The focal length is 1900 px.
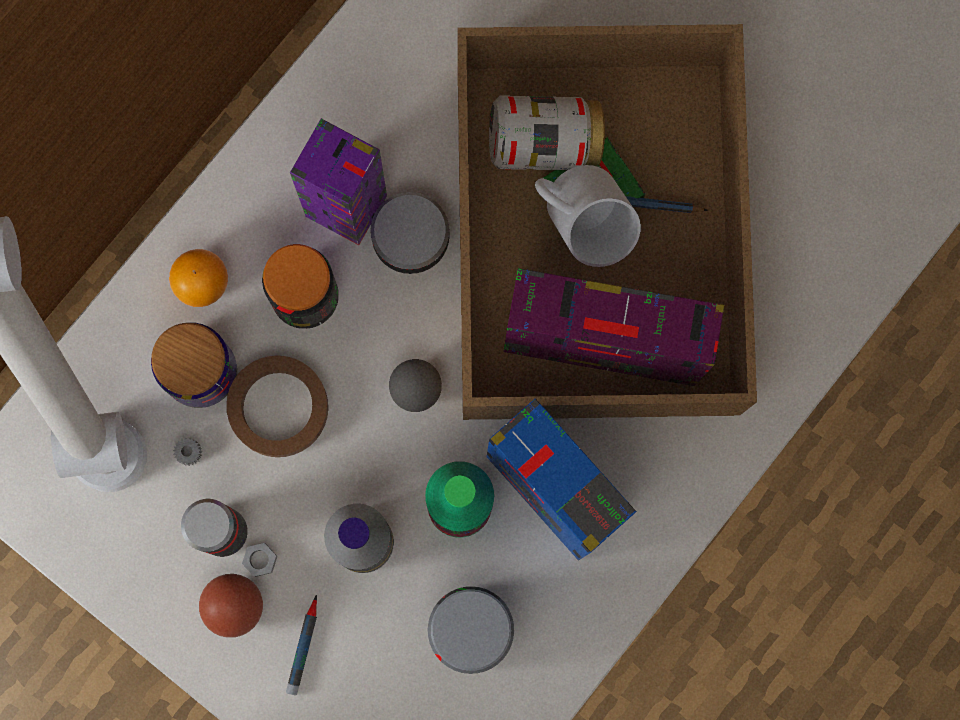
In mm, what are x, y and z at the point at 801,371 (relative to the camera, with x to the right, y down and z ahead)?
(349, 13, 2061)

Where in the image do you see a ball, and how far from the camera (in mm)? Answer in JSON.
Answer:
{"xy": [415, 385], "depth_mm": 1997}

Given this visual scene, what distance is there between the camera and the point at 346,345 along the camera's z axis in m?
2.059

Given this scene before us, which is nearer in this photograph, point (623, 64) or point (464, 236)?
point (464, 236)

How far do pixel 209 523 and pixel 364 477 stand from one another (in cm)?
20.8

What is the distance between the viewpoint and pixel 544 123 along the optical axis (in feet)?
6.495

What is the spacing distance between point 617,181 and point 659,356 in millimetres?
247

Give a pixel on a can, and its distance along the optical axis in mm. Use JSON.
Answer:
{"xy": [214, 528], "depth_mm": 1895}

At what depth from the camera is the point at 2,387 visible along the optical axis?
2659 millimetres

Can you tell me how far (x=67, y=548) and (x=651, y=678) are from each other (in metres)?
0.927

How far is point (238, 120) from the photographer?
271.9 cm

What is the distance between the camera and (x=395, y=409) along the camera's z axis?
2.050m

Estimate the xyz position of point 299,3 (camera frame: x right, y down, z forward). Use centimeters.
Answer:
(-25.6, -50.5, 268.5)

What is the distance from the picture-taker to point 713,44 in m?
2.029

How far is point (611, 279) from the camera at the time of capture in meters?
2.070

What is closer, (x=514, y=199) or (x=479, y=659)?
(x=479, y=659)

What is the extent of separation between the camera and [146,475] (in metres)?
2.036

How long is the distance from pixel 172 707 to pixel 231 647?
0.632 meters

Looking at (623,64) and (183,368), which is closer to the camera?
(183,368)
